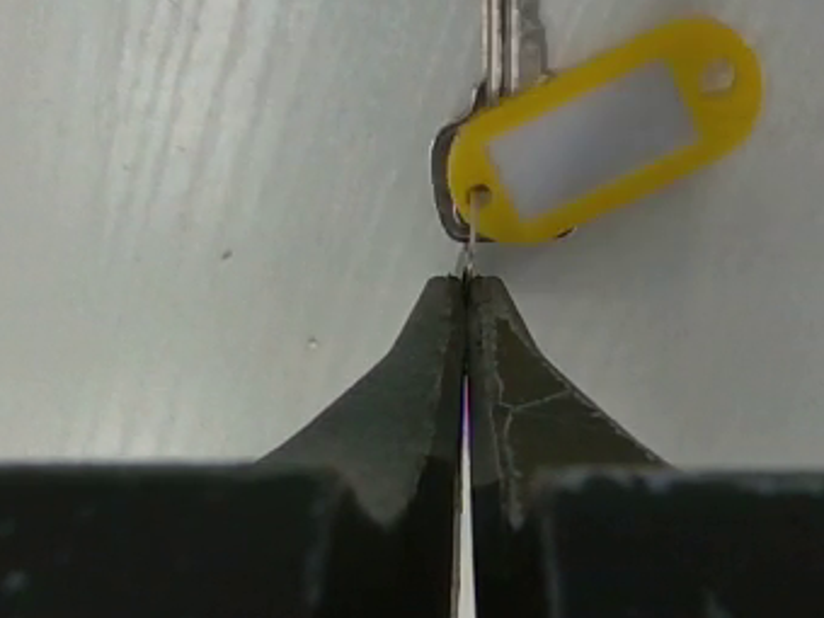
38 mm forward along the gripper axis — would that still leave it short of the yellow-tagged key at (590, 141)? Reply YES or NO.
NO.
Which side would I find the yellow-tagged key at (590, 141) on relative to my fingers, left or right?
Right.
